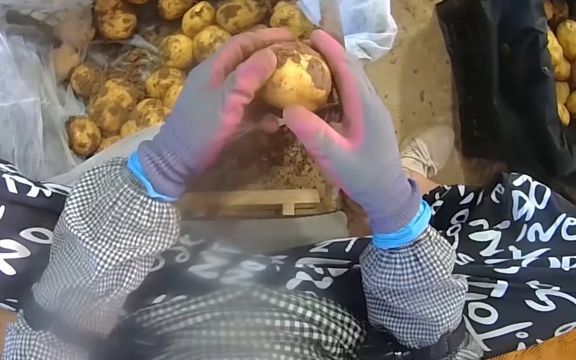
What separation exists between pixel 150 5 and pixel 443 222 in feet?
2.098

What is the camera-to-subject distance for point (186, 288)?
1.180 feet

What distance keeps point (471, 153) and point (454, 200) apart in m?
0.307

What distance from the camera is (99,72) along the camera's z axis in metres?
0.552

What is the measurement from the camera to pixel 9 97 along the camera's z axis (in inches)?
14.18

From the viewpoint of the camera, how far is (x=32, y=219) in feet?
0.892

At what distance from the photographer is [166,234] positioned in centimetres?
28.9

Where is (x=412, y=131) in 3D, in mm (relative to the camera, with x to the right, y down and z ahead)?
(256, -93, 708)

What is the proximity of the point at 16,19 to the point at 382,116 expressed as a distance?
1.837ft

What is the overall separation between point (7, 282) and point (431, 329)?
0.400 m

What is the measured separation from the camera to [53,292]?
0.253m

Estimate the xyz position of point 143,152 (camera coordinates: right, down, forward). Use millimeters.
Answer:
(-113, -20, 270)

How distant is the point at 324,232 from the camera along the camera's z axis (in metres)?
0.532

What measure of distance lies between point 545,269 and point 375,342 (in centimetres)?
20.4

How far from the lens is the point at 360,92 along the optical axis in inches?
11.09

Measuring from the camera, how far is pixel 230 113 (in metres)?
0.272

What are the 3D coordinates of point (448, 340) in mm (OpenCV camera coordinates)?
(167, 168, 320)
